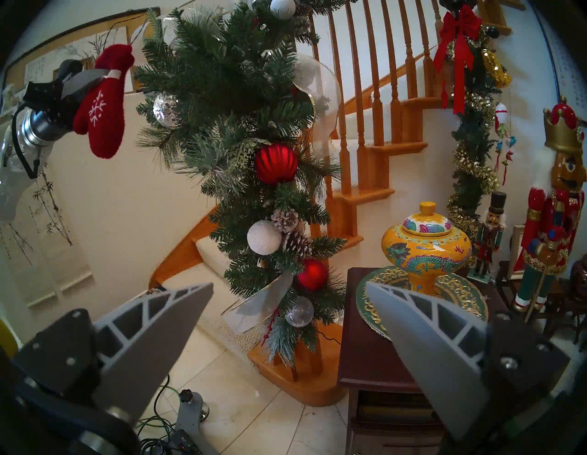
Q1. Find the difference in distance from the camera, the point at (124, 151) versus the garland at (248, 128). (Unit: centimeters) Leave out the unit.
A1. 96.2

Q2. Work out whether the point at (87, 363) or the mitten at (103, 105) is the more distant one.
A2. mitten at (103, 105)

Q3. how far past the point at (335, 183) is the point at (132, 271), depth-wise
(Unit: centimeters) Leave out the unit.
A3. 45.8

